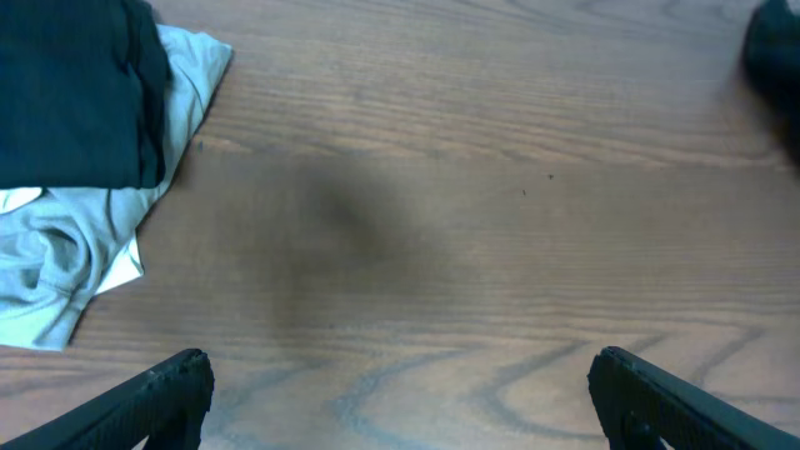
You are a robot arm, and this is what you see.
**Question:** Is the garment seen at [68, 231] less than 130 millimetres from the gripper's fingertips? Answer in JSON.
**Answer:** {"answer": false}

